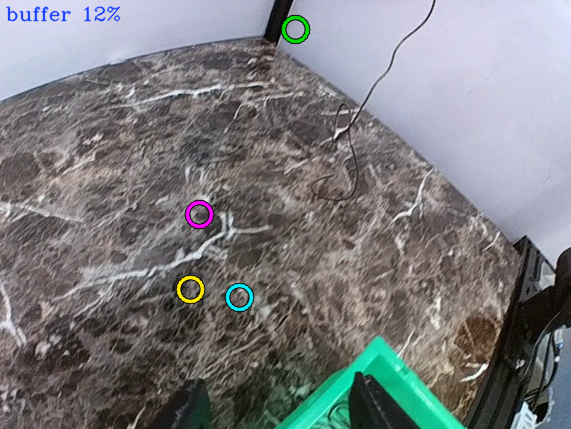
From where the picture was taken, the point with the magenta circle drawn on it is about 33 cm away.
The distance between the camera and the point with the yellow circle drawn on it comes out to 28 cm.
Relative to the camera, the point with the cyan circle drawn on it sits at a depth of 29 cm.
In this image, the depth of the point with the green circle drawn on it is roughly 69 cm.
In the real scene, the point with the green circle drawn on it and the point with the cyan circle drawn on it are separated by 65 cm, point to point.
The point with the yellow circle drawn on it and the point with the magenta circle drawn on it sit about 9 cm from each other.
